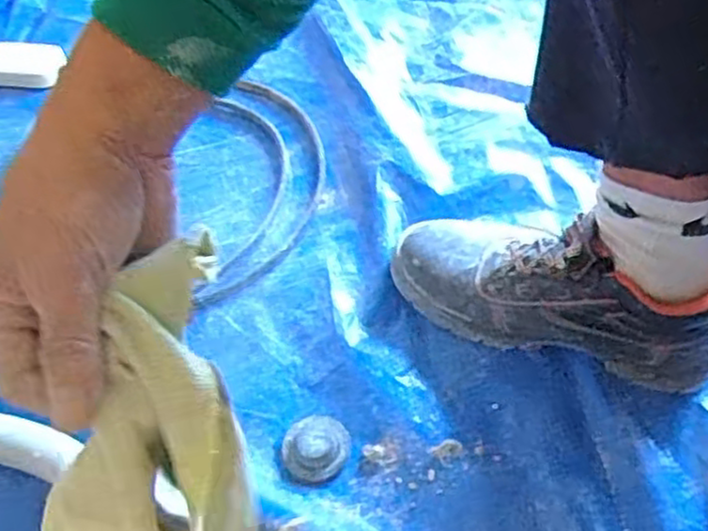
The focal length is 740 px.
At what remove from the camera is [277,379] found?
0.62m

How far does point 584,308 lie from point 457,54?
0.39m

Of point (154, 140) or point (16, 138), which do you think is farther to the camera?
point (16, 138)

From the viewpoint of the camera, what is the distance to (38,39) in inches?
35.04

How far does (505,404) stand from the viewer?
60.8cm

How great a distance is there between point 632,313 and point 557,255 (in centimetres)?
7.1

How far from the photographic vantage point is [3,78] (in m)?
0.83

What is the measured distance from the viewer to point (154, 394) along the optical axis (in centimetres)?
33.2

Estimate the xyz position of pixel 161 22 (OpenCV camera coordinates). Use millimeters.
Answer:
(-83, -105, 318)

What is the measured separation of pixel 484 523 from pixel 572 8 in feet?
1.21

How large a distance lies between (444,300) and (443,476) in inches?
5.80

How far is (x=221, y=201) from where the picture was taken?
73.3cm

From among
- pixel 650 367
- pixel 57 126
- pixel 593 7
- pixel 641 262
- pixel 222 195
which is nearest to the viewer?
pixel 57 126

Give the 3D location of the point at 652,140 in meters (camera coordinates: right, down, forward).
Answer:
(0.177, -0.074, 0.430)

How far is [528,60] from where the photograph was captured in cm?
85.2

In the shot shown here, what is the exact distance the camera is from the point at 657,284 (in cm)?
52.0

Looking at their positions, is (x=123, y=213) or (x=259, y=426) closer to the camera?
(x=123, y=213)

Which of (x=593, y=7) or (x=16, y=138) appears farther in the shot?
(x=16, y=138)

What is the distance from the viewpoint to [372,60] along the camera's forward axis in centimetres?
81.9

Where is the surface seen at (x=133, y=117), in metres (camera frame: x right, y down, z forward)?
(-0.098, -0.066, 0.331)

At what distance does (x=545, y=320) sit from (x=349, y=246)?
0.20 meters

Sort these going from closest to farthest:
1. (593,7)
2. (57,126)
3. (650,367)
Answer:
1. (57,126)
2. (593,7)
3. (650,367)

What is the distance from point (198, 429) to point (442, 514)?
0.28 m
